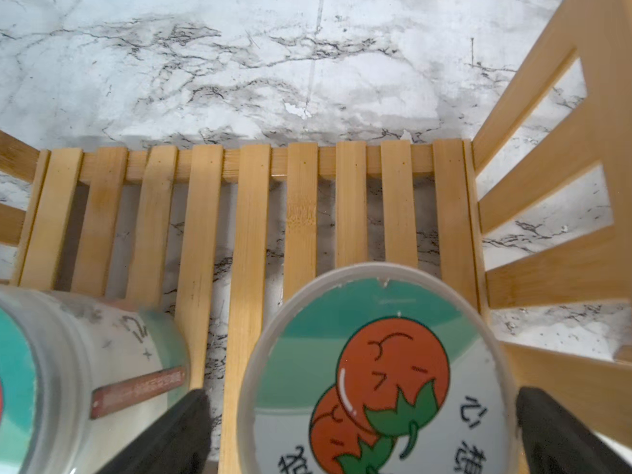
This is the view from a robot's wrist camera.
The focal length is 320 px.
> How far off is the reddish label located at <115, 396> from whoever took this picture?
4.8 in
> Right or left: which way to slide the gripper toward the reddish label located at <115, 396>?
Left
